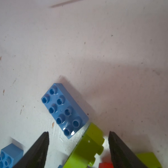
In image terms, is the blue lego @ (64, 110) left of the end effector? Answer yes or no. Yes
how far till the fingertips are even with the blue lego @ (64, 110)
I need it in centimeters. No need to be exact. 3
